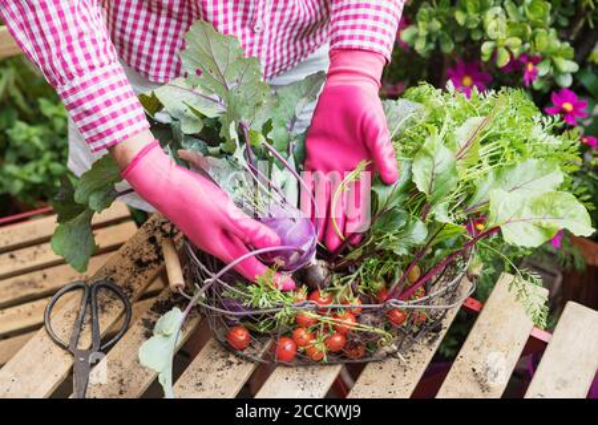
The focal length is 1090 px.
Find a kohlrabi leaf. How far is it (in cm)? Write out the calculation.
Location: (226, 77)
Edge pixels: (192, 25), (259, 126)
Apparent span = sqrt((259 - 192)**2 + (126 - 25)**2) = 121 px
Real span ~ 13.1 cm
Distance from the camera = focal length * real span / apparent span = 1090 * 13.1 / 121 = 118.0 cm
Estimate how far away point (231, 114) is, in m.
1.174
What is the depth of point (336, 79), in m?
1.270
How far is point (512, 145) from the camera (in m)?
1.243
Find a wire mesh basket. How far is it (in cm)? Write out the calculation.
Location: (324, 319)
Edge pixels: (202, 314), (460, 303)
Apparent span = sqrt((460 - 202)**2 + (314 - 303)**2) = 258 px
Real span ~ 28.8 cm
Distance from the camera = focal length * real span / apparent span = 1090 * 28.8 / 258 = 121.7 cm
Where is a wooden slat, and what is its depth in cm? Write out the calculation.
Location: (491, 347)
Edge pixels: (464, 397), (513, 276)
Apparent span = sqrt((513 - 464)**2 + (397 - 276)**2) = 131 px
Real span ~ 15.4 cm
Distance from the camera = focal length * real span / apparent span = 1090 * 15.4 / 131 = 128.1 cm
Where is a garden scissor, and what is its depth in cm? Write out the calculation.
Location: (79, 326)
Edge pixels: (75, 397), (96, 280)
Apparent span = sqrt((96 - 75)**2 + (397 - 280)**2) = 119 px
Real span ~ 13.6 cm
Distance from the camera = focal length * real span / apparent span = 1090 * 13.6 / 119 = 124.6 cm
